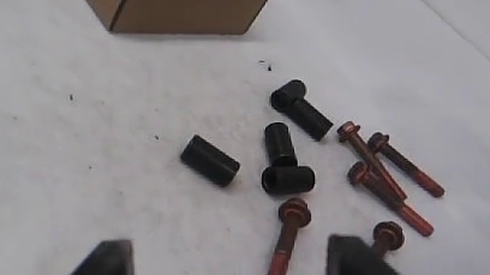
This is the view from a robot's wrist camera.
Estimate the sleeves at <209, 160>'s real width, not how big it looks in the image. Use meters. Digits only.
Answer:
0.018
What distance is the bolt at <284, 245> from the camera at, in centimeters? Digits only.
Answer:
33.0
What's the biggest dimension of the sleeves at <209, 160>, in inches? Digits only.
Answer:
1.3
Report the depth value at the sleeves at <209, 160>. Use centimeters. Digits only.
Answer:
34.5
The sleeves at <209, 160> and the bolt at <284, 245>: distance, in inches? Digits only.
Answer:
2.5
